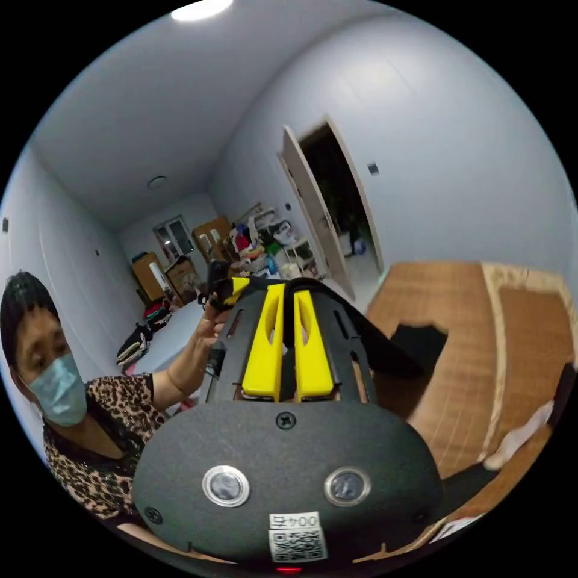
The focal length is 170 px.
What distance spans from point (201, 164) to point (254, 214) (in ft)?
5.83

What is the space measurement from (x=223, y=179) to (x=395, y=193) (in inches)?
143.93

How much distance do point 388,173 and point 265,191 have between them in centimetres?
210.0

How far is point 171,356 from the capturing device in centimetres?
108.6

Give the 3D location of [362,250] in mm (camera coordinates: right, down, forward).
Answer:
(1498, -906, 3253)

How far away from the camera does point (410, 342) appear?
737 mm

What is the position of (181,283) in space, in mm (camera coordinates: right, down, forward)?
(-2621, -270, 3574)

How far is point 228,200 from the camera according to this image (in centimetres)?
359.7

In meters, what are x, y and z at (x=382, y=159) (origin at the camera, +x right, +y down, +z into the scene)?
(0.977, -1.430, 1.285)

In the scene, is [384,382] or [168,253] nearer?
[384,382]

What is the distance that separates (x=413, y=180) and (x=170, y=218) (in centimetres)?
520.8

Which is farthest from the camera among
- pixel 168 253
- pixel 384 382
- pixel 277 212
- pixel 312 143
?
pixel 168 253

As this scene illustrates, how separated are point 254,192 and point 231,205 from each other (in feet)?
3.55

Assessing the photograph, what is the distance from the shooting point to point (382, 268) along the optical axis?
6.787 feet

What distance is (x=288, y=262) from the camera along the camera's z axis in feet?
9.05

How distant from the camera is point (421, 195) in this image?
4.067ft

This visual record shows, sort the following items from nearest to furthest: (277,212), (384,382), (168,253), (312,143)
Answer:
(384,382) < (312,143) < (277,212) < (168,253)

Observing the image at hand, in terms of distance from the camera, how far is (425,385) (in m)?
0.54

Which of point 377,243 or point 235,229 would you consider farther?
point 235,229

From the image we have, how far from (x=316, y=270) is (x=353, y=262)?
87.9 cm

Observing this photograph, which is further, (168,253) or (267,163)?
(168,253)

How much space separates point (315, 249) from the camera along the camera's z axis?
2.71 meters

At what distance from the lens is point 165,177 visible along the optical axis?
2.33 metres
